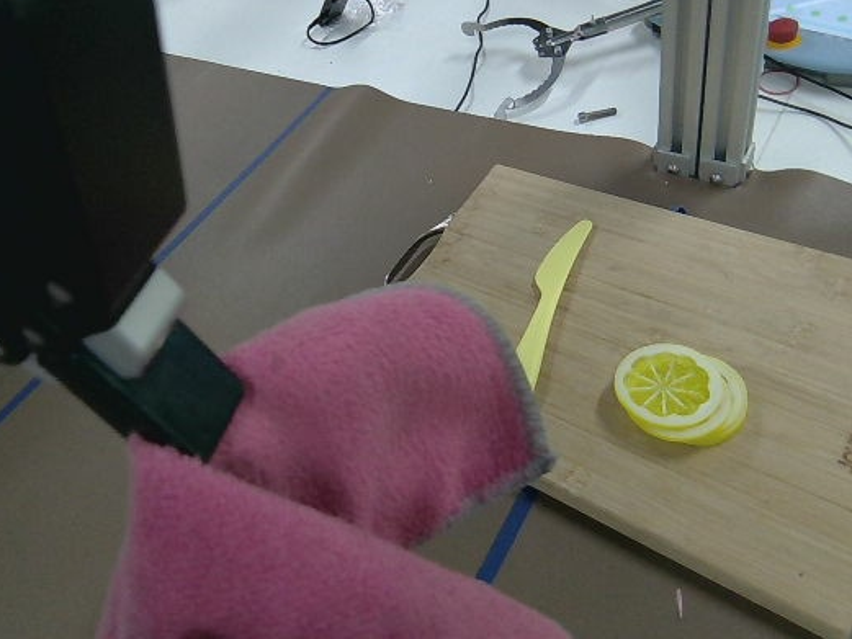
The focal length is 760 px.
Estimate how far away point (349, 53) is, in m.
1.082
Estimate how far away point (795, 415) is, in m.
0.434
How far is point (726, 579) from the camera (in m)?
0.389
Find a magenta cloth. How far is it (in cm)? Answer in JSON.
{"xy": [386, 414], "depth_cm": 18.4}
